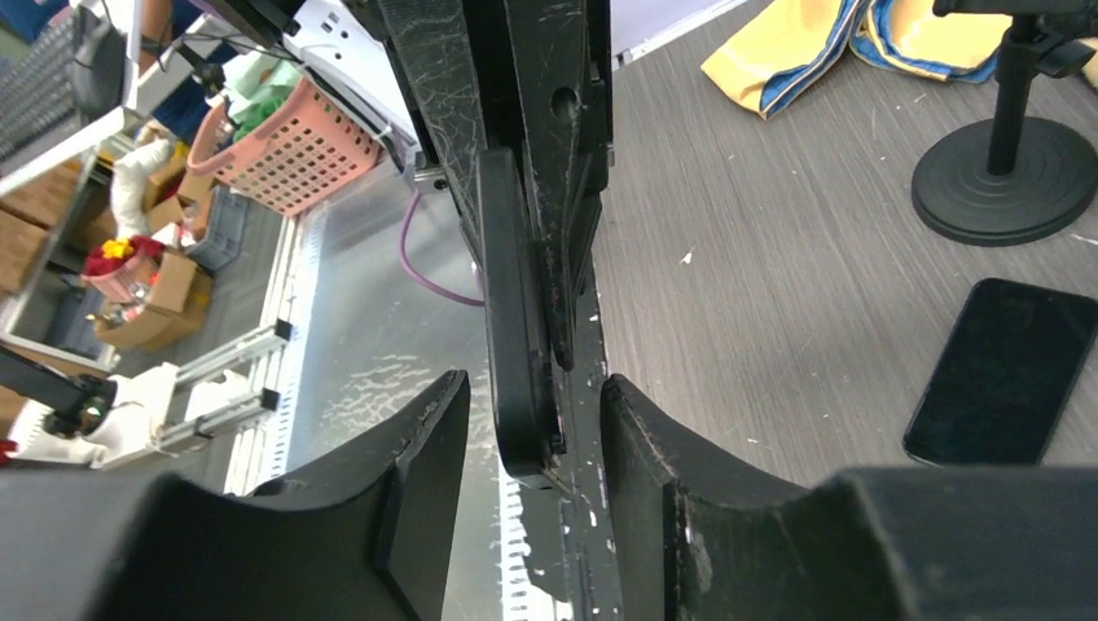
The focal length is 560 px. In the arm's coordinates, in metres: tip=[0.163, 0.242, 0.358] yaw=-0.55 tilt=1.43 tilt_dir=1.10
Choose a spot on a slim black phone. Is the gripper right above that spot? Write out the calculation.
Slim black phone: pixel (993, 401)
Going straight down, the gripper lands at: (757, 552)
Error right in the image ≈ 0.172 m
Error up in the image ≈ 0.081 m
Image right, in the arm's axes = (cos(yaw), sin(yaw)) = (cos(-0.55), sin(-0.55)) = (0.853, -0.523)
Image up, in the arm's axes = (-sin(yaw), cos(yaw)) = (0.523, 0.853)
Move = error right × image right + error up × image up = 0.172 × (0.853, -0.523) + 0.081 × (0.523, 0.853) = (0.189, -0.021) m
Target = tip + move = (0.163, 0.242) + (0.189, -0.021) = (0.352, 0.221) m
Length of the move = √(0.189² + (-0.021)²) = 0.190 m
Lined up (within 0.02 m)? 0.190 ≥ 0.02, so no
